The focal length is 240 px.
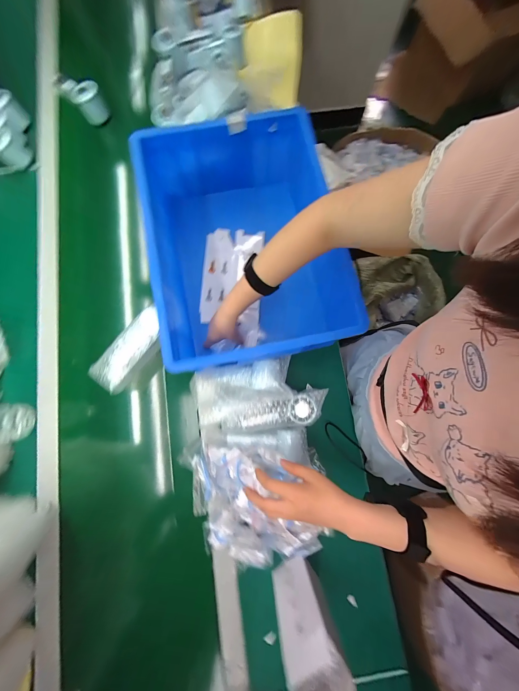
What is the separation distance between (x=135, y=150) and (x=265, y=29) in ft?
1.732

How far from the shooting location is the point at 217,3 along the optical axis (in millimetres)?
613

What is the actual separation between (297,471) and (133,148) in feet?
2.096

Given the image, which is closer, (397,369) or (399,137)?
(397,369)

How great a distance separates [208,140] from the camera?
0.486 metres

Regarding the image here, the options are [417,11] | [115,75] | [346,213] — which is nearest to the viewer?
[346,213]

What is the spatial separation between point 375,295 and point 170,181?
0.669 metres

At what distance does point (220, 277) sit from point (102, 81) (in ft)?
4.087

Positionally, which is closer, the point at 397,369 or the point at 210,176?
the point at 397,369

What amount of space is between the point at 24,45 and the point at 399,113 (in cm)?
208.7

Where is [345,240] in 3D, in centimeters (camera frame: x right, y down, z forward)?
(10.6, -12.9, 29.2)

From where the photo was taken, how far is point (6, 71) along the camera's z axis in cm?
117.4

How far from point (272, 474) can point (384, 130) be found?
55.63 inches

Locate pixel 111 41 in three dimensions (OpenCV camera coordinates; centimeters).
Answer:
(-57.9, -118.9, 93.2)

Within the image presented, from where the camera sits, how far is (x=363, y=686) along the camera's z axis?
43.8 cm

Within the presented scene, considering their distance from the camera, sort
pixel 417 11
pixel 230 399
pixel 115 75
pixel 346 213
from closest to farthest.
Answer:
pixel 346 213
pixel 230 399
pixel 115 75
pixel 417 11

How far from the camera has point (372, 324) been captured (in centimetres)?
84.1

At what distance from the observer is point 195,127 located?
45.4cm

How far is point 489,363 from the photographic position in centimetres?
17.7

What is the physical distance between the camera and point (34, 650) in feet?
1.436

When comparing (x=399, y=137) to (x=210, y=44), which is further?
(x=399, y=137)

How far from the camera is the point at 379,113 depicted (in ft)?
5.120

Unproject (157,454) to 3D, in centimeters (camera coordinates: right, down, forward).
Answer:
(-41.5, 44.3, 96.9)
